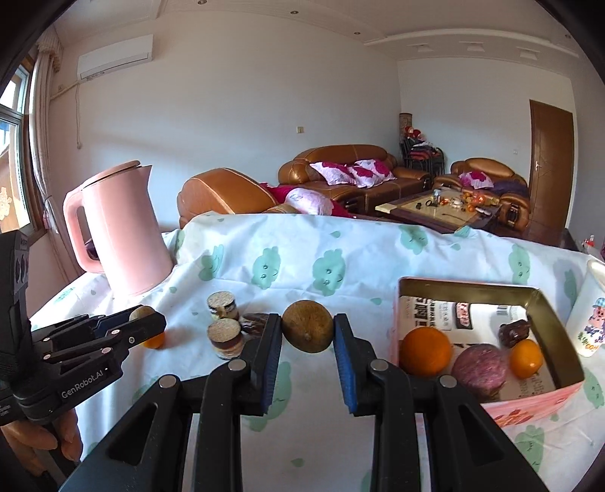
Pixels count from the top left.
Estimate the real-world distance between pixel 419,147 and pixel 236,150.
3.03 metres.
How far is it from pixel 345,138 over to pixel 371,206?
1.47 metres.
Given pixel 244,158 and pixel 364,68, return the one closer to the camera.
Pixel 244,158.
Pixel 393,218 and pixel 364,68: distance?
3.18 metres.
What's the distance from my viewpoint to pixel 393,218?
1.54 metres.
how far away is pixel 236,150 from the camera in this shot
2.23 metres.
